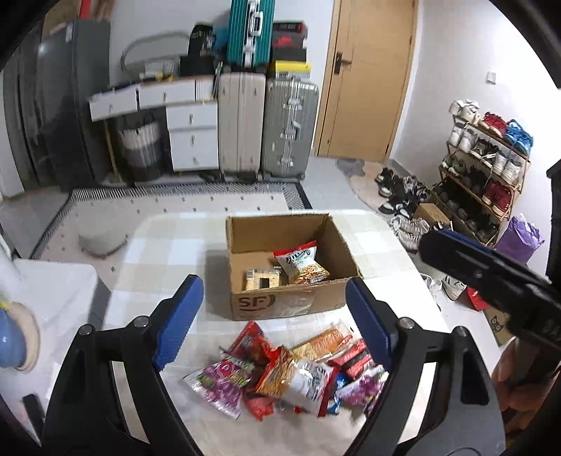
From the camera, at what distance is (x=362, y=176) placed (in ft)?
6.247

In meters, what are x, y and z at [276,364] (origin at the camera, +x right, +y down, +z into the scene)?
(0.001, 0.182, 0.231)

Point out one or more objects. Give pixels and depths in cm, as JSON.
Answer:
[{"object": "cardboard box", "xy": [288, 302], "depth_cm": 30.9}, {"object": "flat cracker pack", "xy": [261, 279], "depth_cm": 37.9}, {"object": "tabletop", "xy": [168, 246], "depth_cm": 44.9}, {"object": "noodle-snack bag", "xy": [303, 261], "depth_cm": 37.6}]

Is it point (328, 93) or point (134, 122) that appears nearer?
point (134, 122)

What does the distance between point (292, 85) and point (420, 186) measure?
142.7 centimetres

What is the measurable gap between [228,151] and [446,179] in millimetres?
1799

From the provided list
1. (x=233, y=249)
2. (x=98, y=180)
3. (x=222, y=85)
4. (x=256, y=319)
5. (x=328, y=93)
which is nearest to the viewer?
(x=256, y=319)

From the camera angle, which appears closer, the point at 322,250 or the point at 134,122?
the point at 322,250

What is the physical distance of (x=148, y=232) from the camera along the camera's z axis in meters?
0.474

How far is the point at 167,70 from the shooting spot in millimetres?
1163

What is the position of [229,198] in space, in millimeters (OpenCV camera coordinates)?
(-304, -149, 1401)

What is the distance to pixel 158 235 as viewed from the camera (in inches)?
18.48

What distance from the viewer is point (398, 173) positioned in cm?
208.1

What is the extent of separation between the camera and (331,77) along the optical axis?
5.407 feet

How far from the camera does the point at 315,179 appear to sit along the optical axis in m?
1.727

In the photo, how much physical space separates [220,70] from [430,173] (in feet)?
6.760

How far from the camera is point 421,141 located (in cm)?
179.5

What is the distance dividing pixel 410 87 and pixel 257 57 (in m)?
1.815
